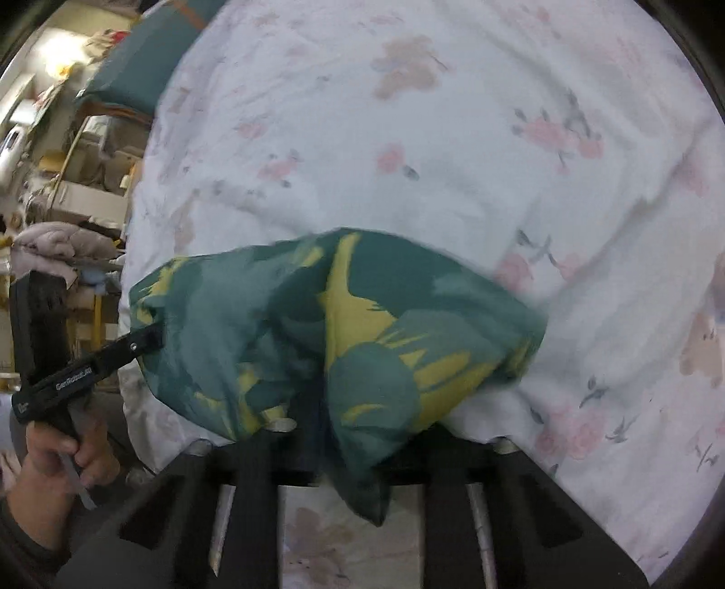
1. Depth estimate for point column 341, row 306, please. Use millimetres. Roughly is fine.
Roughly 89 millimeters from the viewpoint.
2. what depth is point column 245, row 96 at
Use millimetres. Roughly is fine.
223 millimeters, roughly.
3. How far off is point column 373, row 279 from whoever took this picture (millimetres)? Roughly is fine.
Looks like 89 millimeters.
